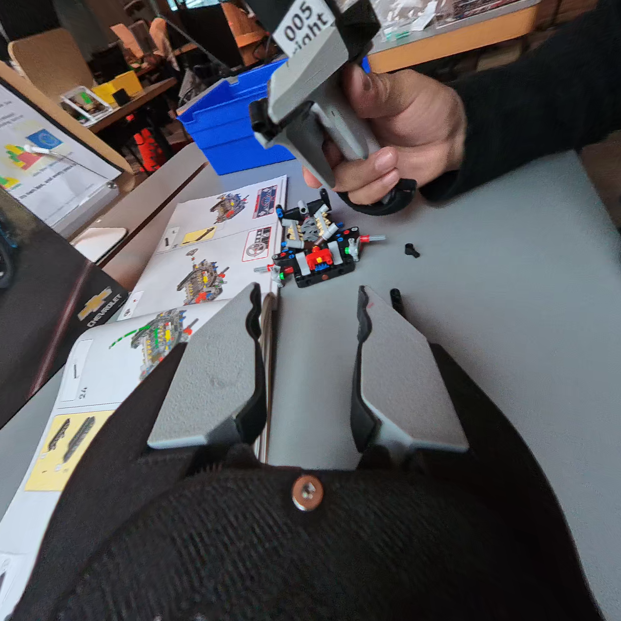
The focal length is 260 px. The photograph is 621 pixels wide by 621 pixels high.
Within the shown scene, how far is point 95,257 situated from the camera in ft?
1.369

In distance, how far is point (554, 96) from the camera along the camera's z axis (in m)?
0.219

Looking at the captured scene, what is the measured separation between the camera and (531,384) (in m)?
0.153

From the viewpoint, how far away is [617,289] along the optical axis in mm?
172

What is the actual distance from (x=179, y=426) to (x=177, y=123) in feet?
13.019

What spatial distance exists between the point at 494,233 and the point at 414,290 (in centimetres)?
9.4

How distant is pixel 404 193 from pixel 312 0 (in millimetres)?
146

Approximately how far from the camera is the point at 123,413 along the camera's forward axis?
2.70 inches

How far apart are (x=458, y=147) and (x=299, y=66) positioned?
0.170m

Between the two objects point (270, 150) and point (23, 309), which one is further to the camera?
point (270, 150)

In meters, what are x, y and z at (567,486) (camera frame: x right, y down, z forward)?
(0.121, 0.083, 0.123)

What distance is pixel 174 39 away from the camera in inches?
132.64

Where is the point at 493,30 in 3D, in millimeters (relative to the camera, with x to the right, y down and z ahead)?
(296, -453, 422)

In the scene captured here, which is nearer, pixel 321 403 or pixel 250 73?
pixel 321 403

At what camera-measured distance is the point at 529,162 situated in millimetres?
277

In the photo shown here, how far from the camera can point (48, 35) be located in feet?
4.128

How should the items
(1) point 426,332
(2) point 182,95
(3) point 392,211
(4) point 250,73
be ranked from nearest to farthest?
(1) point 426,332, (3) point 392,211, (4) point 250,73, (2) point 182,95

